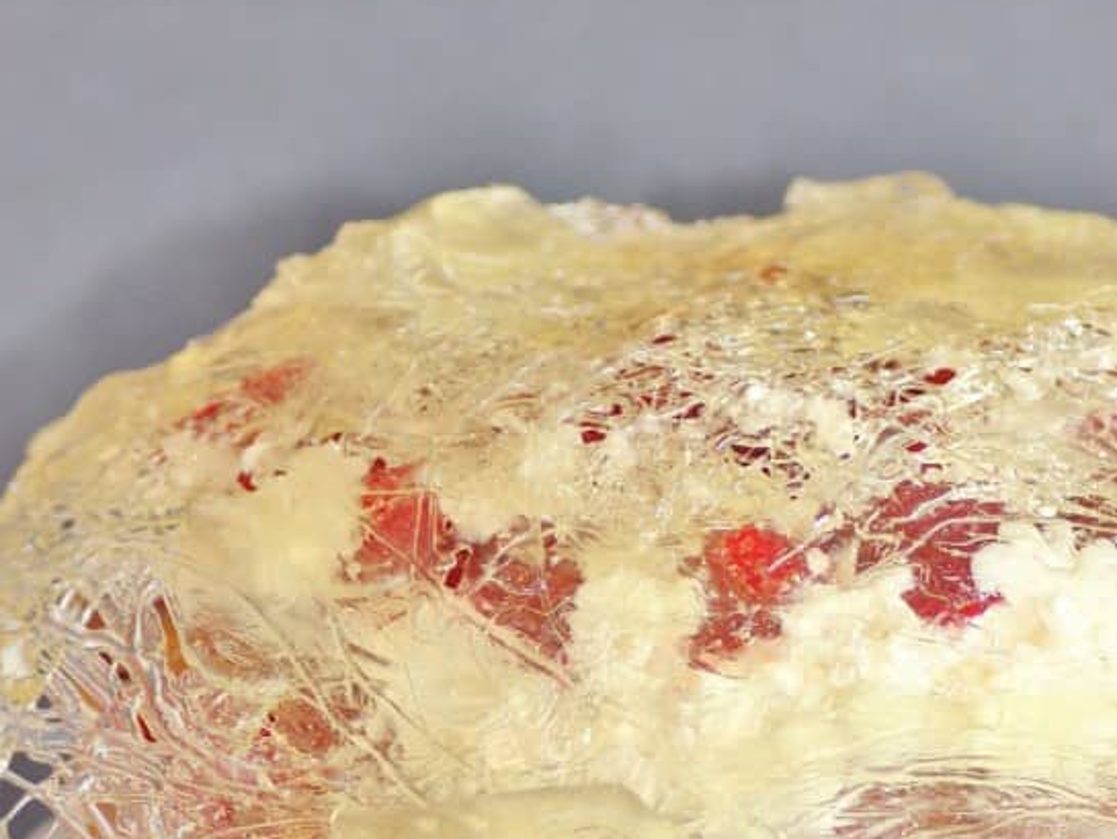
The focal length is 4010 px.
89 centimetres — is the red strawberry piece located at (933, 546) closer than that to the camera? Return JSON.
Answer:
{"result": true}
What distance separates point (775, 534) from the camera in centimetres? Return JSON.
Answer:
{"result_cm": 66.5}
Can you tell how far point (392, 468) is from the camera in centimetres? Return JSON.
Answer:
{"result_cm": 69.4}
So how far away from us is point (513, 478) in this picture in centimetres? Return JSON.
Answer:
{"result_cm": 68.2}
Tell me the distance between the camera and point (255, 831). I need it in centimetres. Return JSON.
Answer:
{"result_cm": 67.0}
